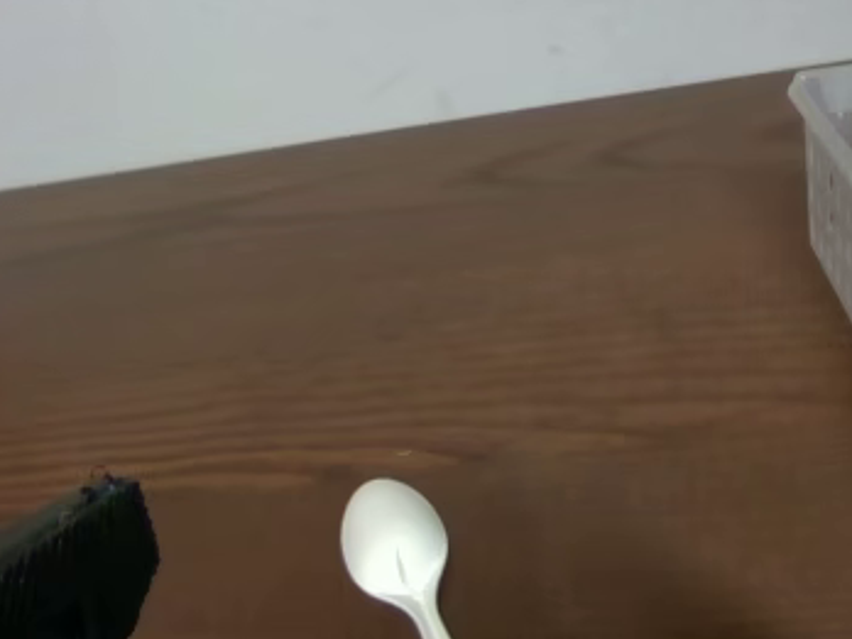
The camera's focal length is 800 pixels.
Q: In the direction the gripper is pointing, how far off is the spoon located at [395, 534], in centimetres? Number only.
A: 14.6
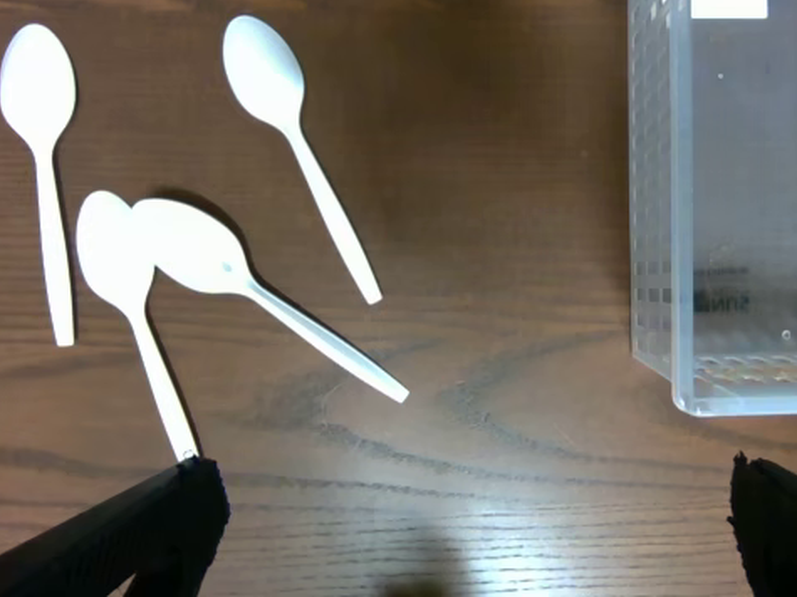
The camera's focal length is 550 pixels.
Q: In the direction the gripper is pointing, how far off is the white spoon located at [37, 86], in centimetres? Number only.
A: 22.9
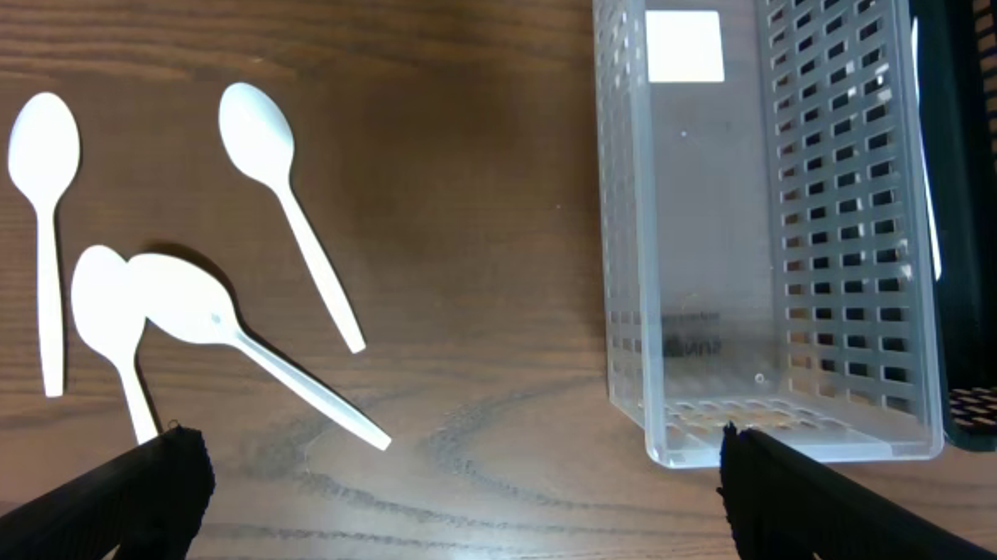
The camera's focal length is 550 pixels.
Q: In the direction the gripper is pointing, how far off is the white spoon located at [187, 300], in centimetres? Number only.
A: 18.8
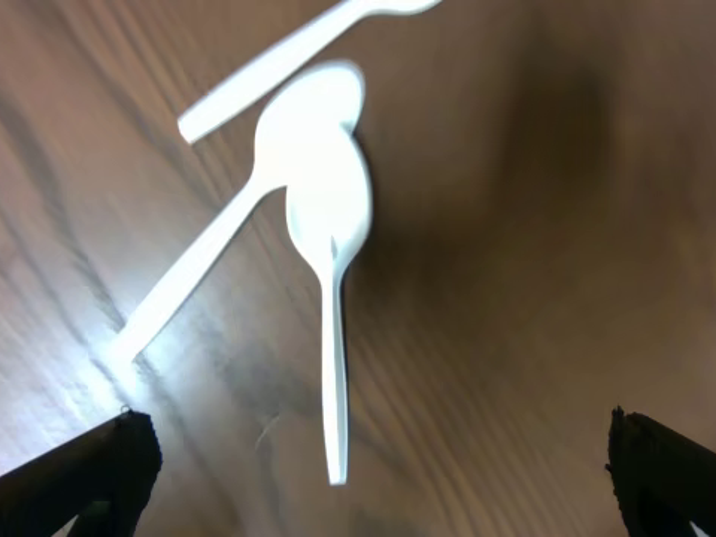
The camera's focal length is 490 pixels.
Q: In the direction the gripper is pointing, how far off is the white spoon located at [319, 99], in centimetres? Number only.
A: 16.2
